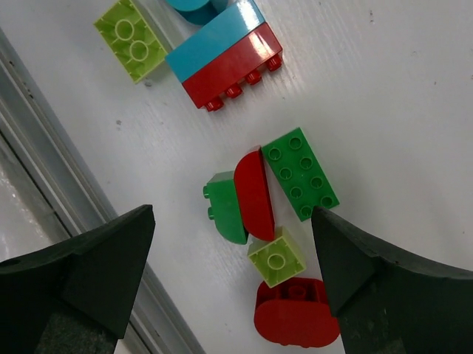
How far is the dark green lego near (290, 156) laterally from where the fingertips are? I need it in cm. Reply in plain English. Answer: About 3.8 cm to the right.
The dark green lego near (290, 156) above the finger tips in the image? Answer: Yes.
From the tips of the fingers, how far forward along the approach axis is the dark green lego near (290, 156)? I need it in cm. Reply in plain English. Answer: 5.9 cm more.
